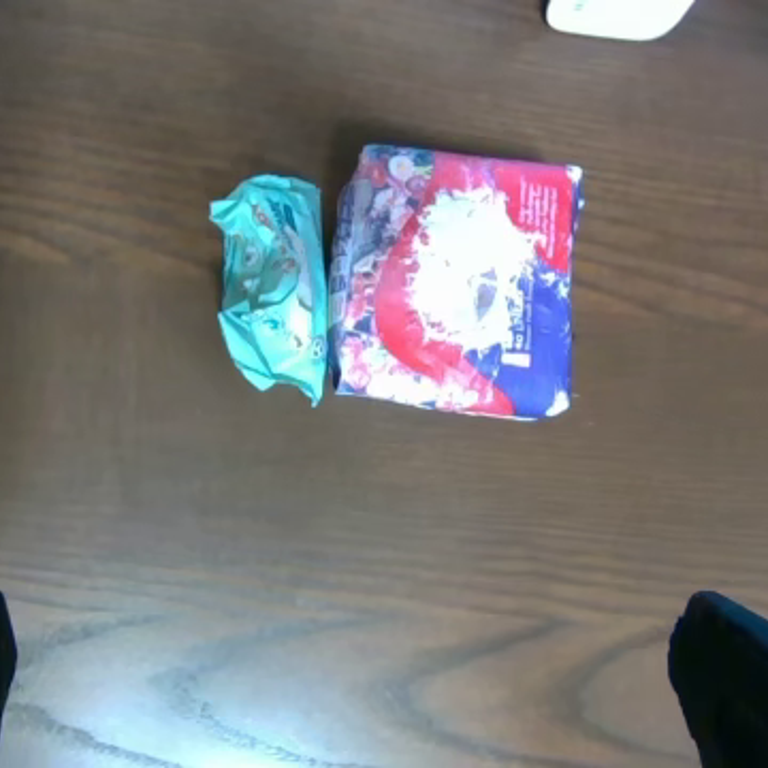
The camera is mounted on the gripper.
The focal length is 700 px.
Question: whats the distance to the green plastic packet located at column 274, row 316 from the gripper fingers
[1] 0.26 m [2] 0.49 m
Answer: [1] 0.26 m

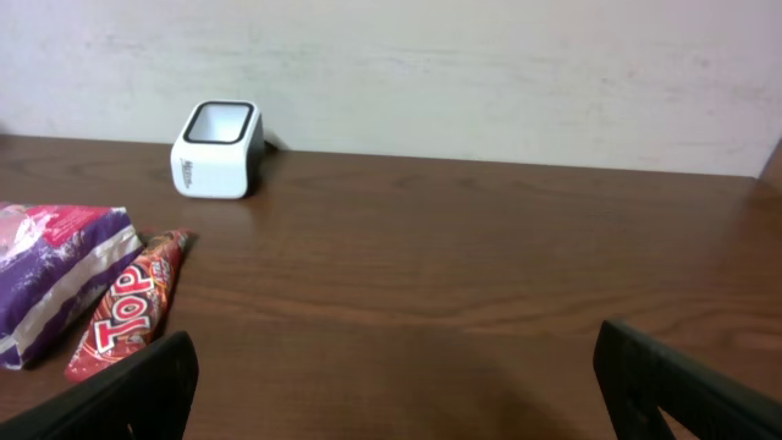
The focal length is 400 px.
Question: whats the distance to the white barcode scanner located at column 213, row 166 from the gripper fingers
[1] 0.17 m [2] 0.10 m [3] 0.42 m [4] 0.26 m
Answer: [3] 0.42 m

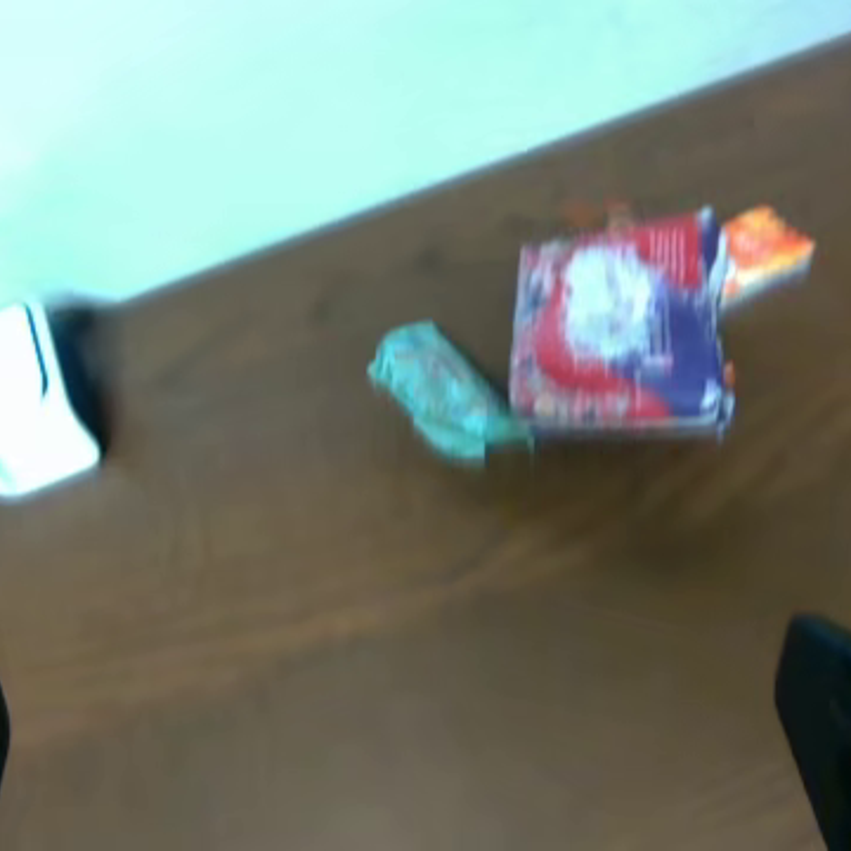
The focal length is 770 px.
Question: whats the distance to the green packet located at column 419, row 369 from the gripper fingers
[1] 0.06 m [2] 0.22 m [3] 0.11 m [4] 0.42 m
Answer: [4] 0.42 m

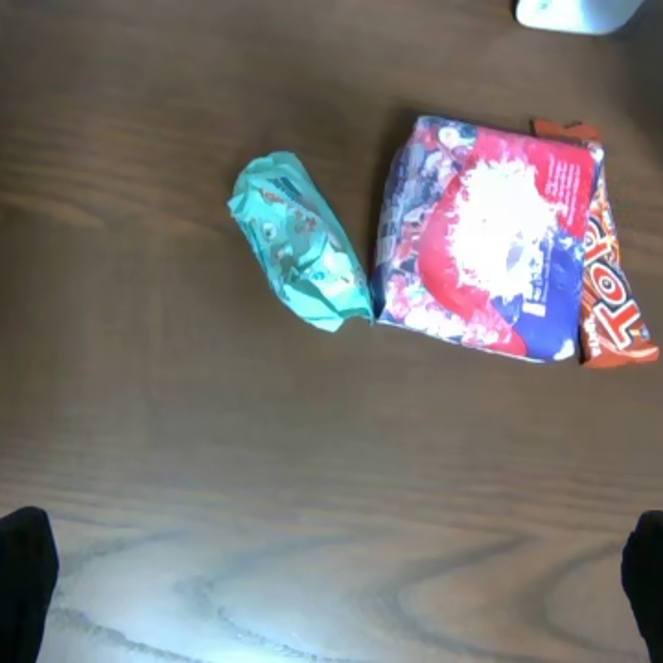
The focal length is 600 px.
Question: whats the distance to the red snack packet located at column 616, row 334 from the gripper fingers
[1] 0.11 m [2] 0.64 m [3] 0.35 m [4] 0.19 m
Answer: [3] 0.35 m

